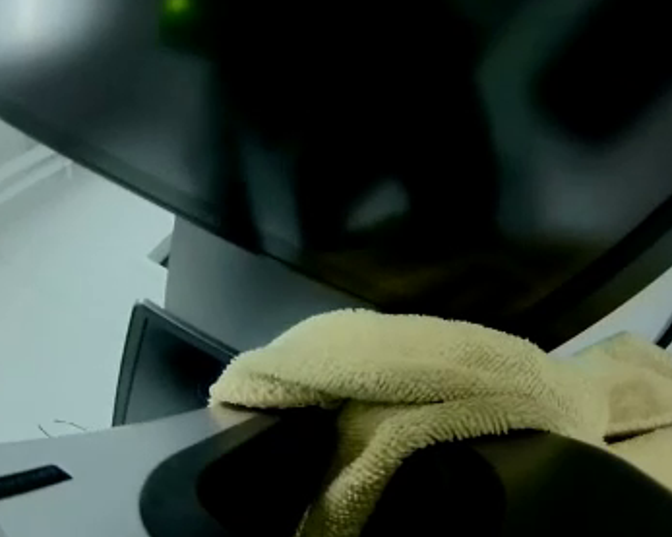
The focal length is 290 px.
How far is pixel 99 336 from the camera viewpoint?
1.489 metres

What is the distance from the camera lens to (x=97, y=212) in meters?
1.950

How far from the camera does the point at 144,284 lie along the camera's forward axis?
1843 mm

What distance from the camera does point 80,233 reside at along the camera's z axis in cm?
177.3
